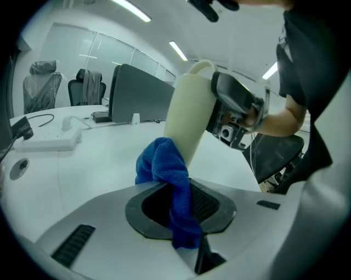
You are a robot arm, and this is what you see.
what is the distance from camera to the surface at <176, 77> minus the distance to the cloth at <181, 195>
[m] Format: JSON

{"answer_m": 3.518}

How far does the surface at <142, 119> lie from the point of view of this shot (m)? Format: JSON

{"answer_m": 0.418}

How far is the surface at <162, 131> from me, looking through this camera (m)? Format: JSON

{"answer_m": 0.409}

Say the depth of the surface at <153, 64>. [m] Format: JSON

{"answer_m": 2.253}

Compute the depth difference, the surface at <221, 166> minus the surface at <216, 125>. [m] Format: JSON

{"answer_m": 0.087}

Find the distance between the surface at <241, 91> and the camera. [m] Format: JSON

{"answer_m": 0.073}

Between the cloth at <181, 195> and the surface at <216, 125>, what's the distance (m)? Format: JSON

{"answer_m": 0.152}

